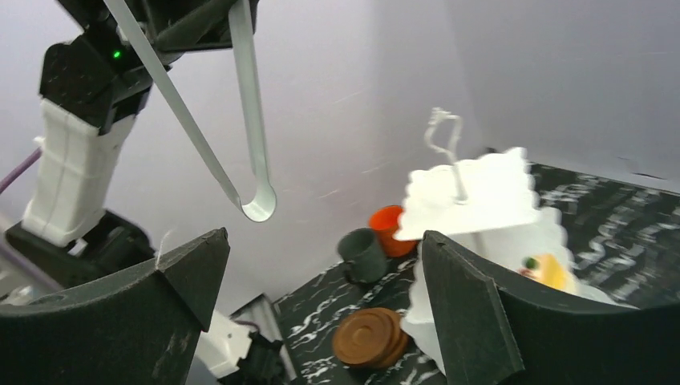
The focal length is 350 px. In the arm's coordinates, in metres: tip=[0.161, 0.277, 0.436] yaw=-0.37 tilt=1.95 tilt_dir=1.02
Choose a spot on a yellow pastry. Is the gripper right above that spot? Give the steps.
Yellow pastry: pixel (548, 272)
Going straight down, the gripper lands: below the image
Offset right in the image ≈ 0.149 m
Offset up in the image ≈ 0.180 m
Image right, in the arm's axes = (cos(yaw), sin(yaw)) = (cos(-0.37), sin(-0.37)) = (0.932, -0.362)
Image up, in the arm's axes = (-sin(yaw), cos(yaw)) = (0.362, 0.932)
Move = offset right × image right + offset up × image up = 0.149 × (0.932, -0.362) + 0.180 × (0.362, 0.932) = (0.204, 0.114) m
Goal = tip + move = (0.161, 0.277) + (0.204, 0.114) = (0.365, 0.391) m
Distance to move = √(0.204² + 0.114²) = 0.234 m
Lined up (within 0.02 m)? 0.234 ≥ 0.02, so no
